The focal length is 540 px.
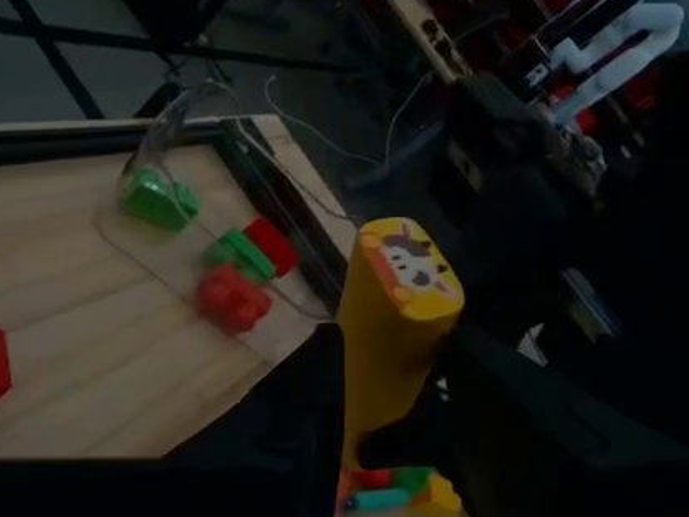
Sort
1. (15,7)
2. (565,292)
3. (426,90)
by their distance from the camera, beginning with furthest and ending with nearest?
(426,90), (15,7), (565,292)

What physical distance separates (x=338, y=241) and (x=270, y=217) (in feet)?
0.409

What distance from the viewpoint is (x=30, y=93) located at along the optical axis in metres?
1.592

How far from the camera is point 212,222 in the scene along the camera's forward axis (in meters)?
0.575

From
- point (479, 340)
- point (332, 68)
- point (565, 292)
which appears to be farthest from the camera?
point (332, 68)

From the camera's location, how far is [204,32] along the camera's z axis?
2.537 m

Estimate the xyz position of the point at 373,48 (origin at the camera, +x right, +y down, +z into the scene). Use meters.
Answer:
(0.201, -1.448, 3.690)

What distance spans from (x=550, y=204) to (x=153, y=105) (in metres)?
0.559

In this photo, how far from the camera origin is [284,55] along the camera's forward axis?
3050mm

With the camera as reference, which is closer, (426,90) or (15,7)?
(15,7)

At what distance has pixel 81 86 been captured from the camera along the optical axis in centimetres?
177.1

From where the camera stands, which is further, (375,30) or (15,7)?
(375,30)

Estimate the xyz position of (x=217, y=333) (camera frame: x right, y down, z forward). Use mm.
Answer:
(-117, 70, 499)

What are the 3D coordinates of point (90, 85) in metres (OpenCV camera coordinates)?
(-0.857, -0.583, 1.802)

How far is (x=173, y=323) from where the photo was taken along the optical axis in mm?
466

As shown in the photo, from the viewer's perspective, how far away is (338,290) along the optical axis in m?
0.655

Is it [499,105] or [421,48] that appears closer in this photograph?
[499,105]

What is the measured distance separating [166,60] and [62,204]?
6.545 feet

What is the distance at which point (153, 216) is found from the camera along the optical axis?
50.2 cm

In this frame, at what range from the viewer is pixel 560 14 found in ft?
10.599

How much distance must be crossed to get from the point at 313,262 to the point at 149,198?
223 millimetres

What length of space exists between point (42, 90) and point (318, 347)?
1.872m

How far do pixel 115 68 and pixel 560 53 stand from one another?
1.979 meters
